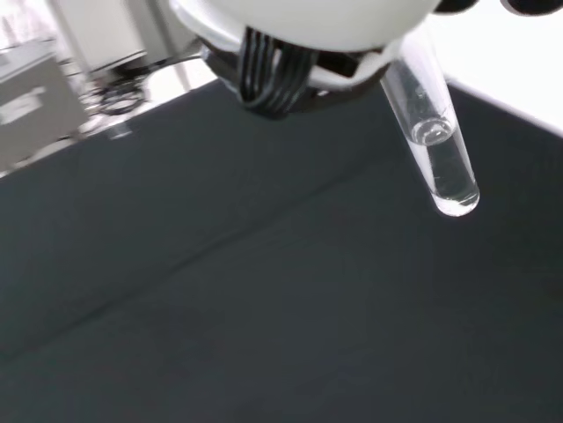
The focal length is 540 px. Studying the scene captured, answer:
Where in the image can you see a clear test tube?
(437, 151)

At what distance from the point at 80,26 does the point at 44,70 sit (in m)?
0.252

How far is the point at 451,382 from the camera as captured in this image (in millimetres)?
425

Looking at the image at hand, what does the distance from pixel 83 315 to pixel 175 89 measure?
71.87 inches

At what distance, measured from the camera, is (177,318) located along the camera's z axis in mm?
520

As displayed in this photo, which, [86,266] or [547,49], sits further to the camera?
[547,49]

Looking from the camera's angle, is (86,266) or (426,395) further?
(86,266)

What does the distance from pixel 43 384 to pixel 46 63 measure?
1.739 m

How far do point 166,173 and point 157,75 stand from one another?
1803mm

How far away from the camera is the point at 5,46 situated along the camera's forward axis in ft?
7.403

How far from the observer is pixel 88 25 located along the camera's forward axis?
2.087 metres

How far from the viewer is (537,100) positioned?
672 millimetres

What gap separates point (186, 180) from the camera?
26.69 inches

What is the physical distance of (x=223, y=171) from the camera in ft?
2.220

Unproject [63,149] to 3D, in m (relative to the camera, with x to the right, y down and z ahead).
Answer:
(-0.318, -0.091, 0.783)

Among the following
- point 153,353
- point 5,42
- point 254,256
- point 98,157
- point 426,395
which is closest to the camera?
point 426,395

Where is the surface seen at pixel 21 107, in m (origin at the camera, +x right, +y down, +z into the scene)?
(-0.938, -0.373, 1.940)

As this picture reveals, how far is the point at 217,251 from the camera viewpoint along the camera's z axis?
57.6 centimetres
